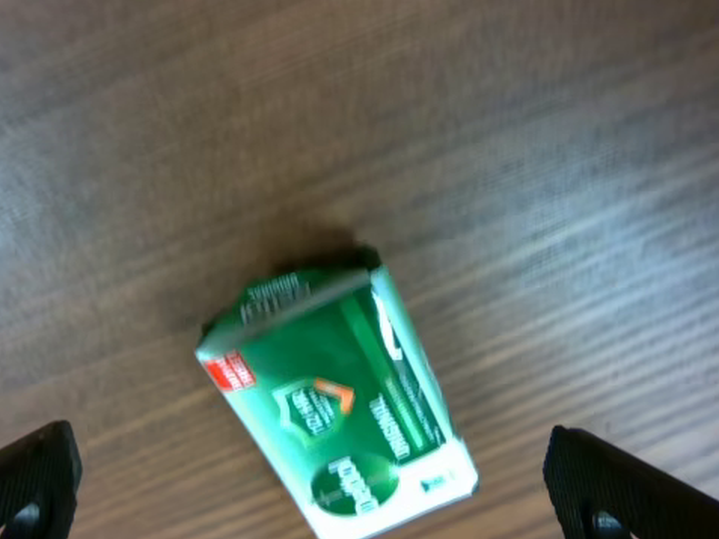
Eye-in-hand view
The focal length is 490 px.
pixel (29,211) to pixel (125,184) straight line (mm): 28
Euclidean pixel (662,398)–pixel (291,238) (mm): 151
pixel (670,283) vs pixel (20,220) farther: pixel (670,283)
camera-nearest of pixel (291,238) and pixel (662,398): pixel (291,238)
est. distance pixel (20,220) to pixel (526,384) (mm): 168
